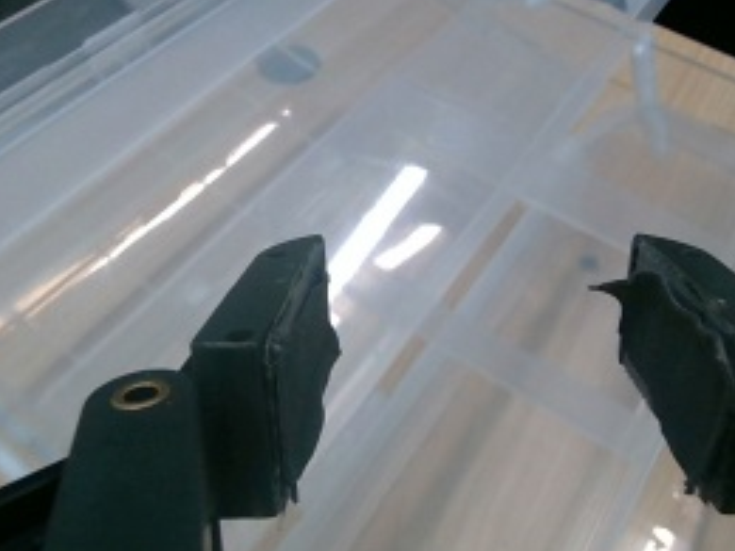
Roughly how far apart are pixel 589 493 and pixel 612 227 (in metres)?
0.182

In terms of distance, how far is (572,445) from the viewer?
0.319 metres

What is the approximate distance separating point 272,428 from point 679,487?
0.300 m

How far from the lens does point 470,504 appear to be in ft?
0.995

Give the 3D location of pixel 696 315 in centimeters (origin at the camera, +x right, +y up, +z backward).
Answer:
(4.6, -0.6, -8.1)

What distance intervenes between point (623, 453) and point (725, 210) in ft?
0.674

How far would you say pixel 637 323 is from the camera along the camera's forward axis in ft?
0.326

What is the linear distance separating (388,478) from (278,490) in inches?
9.49

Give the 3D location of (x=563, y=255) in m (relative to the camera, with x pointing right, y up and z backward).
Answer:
(0.128, 0.013, -0.388)

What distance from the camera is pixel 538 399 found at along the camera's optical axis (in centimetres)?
33.4

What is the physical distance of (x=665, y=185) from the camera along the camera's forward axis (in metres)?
0.422

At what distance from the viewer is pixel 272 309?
86mm

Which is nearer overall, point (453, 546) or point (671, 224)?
point (453, 546)

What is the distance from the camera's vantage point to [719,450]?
2.96 inches

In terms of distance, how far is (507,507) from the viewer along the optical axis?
0.302 metres

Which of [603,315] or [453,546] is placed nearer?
[453,546]

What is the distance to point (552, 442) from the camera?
0.320m

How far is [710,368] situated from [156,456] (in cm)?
6.8

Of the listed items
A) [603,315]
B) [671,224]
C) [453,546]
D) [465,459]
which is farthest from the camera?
[671,224]

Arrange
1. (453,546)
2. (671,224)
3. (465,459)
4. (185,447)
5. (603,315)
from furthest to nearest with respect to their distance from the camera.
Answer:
1. (671,224)
2. (603,315)
3. (465,459)
4. (453,546)
5. (185,447)

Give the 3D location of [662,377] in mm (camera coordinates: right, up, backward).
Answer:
(46, -16, -90)

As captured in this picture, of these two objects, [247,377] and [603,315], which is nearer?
[247,377]
